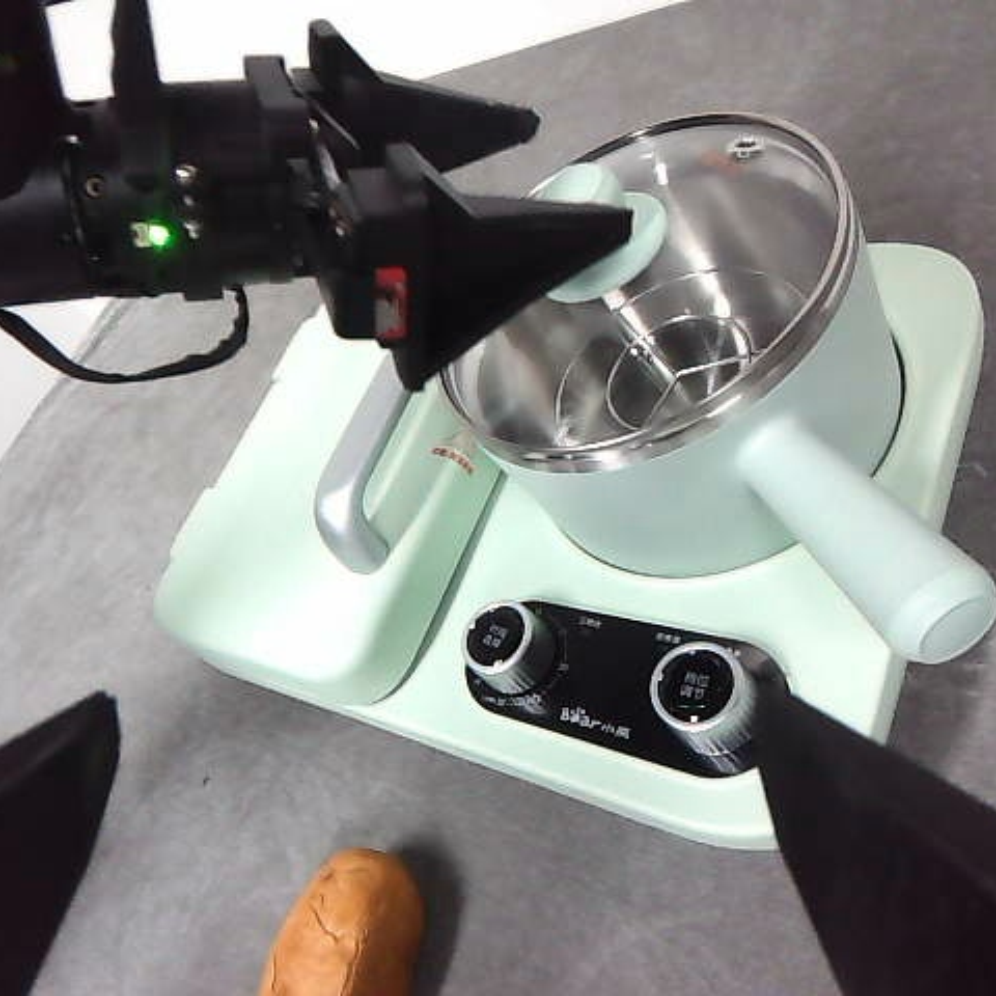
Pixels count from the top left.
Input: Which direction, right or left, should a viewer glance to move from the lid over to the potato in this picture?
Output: Left
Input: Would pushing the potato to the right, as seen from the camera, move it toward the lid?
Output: Yes
